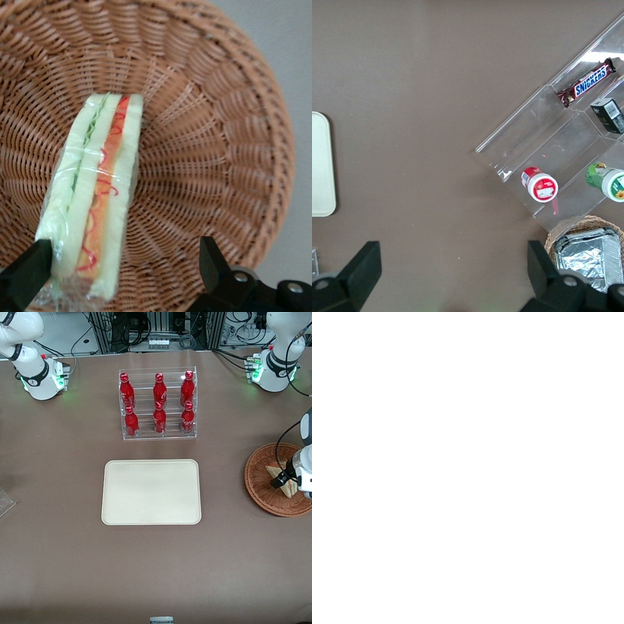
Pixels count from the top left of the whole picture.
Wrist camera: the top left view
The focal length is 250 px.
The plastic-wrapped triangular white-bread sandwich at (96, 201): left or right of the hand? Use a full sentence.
Relative to the gripper, the plastic-wrapped triangular white-bread sandwich at (96, 201) is on the left.

